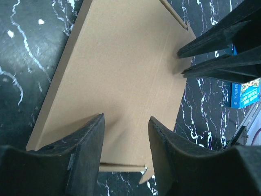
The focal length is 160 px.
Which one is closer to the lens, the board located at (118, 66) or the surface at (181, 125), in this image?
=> The board located at (118, 66)
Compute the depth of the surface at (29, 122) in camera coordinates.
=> 144 mm
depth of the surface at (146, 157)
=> 197 mm
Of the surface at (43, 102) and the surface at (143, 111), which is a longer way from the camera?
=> The surface at (143, 111)
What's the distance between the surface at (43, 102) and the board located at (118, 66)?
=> 79 mm
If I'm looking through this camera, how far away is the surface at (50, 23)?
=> 146 mm
